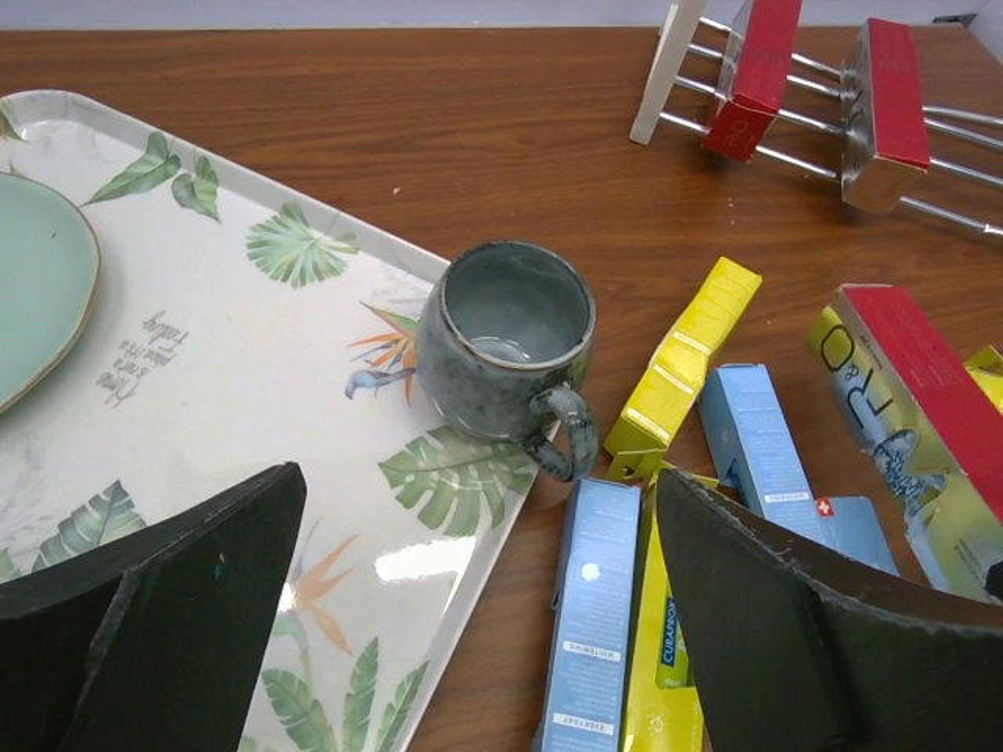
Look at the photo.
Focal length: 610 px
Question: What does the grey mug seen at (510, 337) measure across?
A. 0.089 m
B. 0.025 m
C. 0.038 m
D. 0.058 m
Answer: A. 0.089 m

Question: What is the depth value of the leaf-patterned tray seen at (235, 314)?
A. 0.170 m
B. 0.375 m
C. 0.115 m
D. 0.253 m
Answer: B. 0.375 m

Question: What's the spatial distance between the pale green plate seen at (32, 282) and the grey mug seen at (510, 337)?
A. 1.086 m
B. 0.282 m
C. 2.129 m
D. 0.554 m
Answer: B. 0.282 m

